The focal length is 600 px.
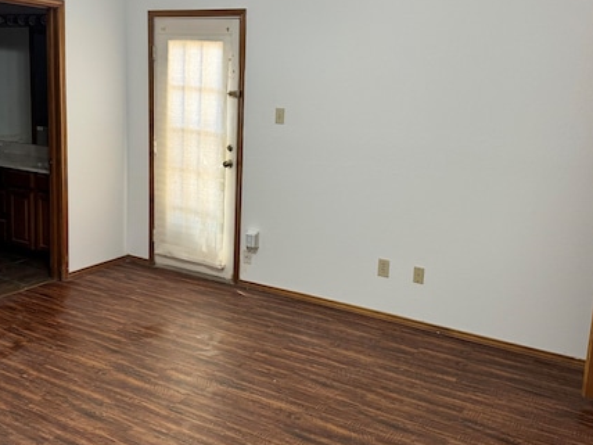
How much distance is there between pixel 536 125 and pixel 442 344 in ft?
4.70

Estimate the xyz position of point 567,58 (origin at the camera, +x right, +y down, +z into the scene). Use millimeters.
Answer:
(1500, -908, 3321)

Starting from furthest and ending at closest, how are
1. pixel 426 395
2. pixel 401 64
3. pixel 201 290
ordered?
pixel 201 290, pixel 401 64, pixel 426 395

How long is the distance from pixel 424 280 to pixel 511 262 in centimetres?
56

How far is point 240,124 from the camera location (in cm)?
437

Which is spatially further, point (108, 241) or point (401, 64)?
point (108, 241)

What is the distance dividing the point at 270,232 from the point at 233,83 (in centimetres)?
112

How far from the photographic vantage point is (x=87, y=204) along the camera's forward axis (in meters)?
4.66

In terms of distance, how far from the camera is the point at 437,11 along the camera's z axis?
11.8 ft

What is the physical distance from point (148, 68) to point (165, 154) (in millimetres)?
694

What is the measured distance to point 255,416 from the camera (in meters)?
2.88

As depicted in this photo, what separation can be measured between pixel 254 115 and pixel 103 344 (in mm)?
1875

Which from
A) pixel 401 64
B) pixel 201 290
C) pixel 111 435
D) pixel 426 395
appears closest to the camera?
pixel 111 435

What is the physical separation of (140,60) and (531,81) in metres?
2.94

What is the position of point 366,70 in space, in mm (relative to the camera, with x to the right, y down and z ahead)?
(455, -994, 3870)

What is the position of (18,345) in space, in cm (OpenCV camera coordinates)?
(-160, 71, 346)

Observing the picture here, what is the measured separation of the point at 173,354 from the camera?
346cm

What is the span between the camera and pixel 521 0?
133 inches

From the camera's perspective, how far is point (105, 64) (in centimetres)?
460

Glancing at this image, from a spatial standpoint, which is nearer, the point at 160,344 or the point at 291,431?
the point at 291,431

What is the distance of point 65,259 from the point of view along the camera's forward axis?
14.9 feet

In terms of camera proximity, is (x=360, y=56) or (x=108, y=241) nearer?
(x=360, y=56)

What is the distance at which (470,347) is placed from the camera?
12.4ft
